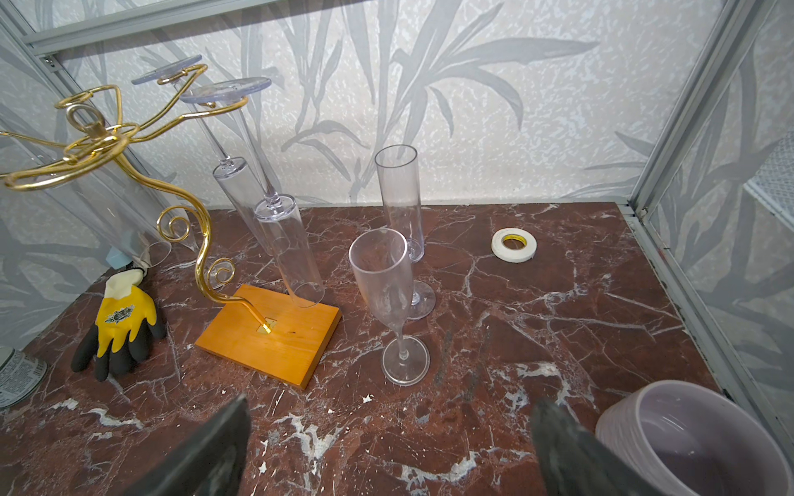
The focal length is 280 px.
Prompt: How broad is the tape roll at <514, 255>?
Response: about 0.076 m

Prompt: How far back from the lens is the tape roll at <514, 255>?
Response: about 0.481 m

